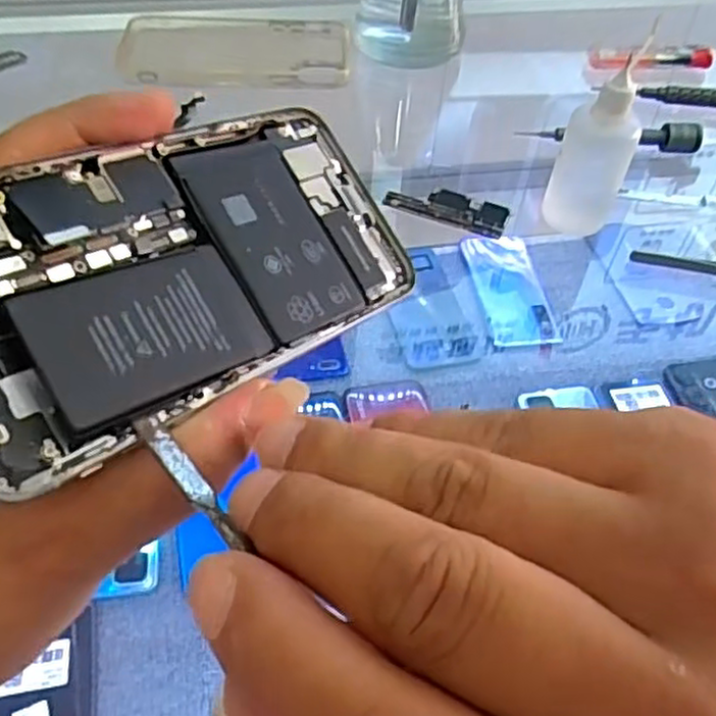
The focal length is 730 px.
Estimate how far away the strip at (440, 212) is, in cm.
39.9
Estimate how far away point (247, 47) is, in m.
0.487
